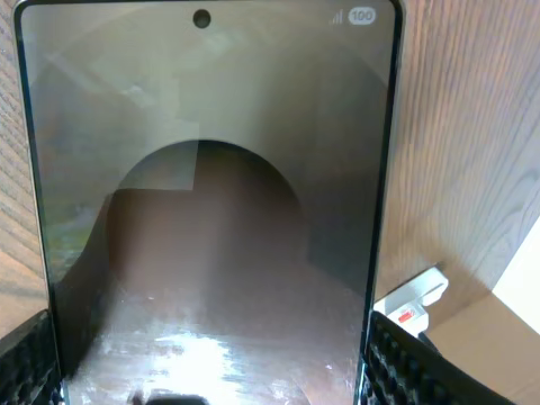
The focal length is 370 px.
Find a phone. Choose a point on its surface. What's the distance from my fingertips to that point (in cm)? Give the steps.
Where the fingertips would meet: at (216, 332), depth ≈ 9.5 cm
Phone: at (208, 105), depth ≈ 7.3 cm
Forward = object depth - fingertip depth = 7.3 - 9.5 = -2.2 cm
Right of the fingertips ≈ -0.1 cm
Down from the fingertips ≈ -5.3 cm
Straight-line distance = sqrt(forward^2 + right^2 + down^2) = sqrt((-2.2)^2 + (-0.1)^2 + (-5.3)^2) = 5.7 cm
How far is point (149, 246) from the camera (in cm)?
8.4
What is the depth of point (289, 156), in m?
0.076
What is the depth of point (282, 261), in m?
0.083
